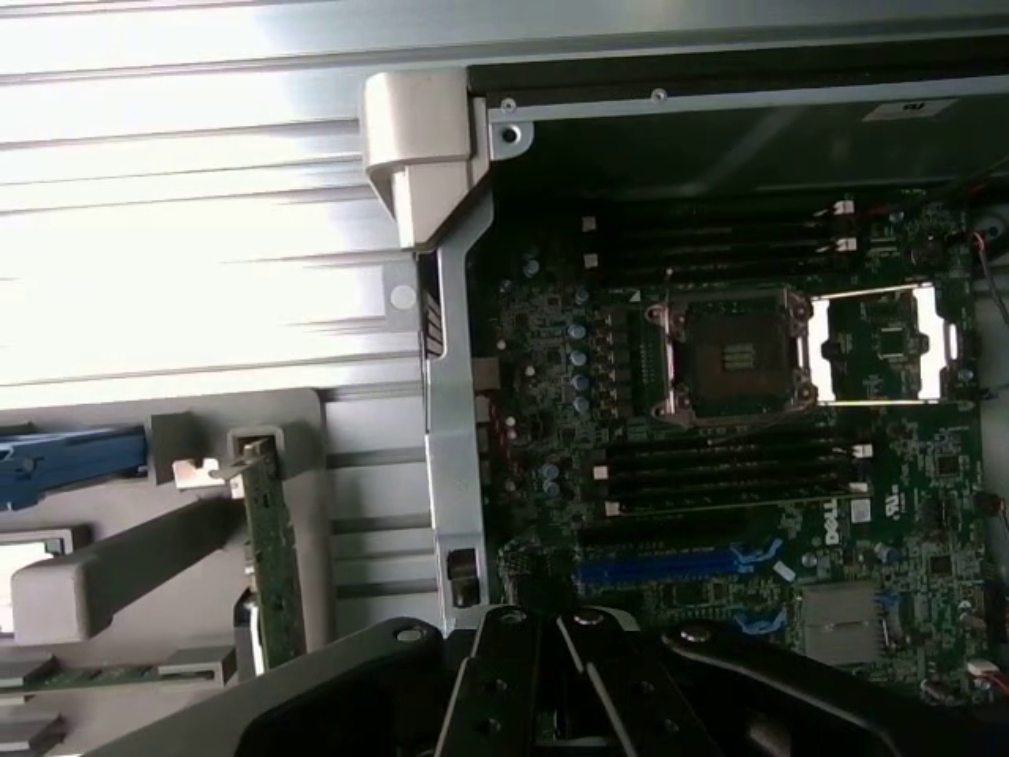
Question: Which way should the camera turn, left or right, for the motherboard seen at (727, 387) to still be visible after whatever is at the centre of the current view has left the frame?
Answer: right

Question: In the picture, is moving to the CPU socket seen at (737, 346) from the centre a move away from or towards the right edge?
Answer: towards

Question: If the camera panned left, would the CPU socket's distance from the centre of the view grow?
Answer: yes

